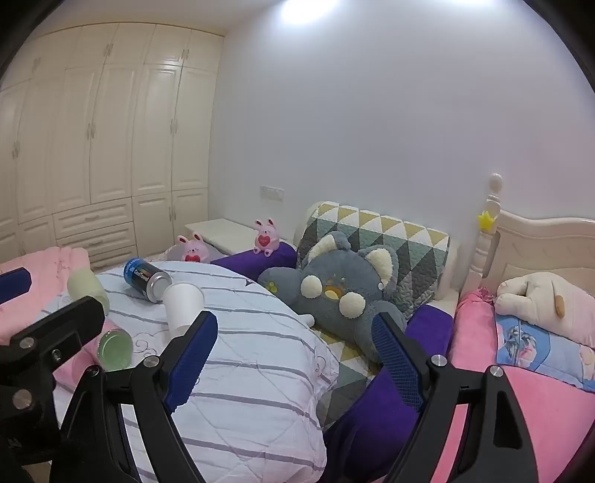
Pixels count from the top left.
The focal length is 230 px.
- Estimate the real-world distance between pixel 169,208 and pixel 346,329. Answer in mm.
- 1904 millimeters
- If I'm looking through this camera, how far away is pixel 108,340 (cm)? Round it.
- 20 centimeters
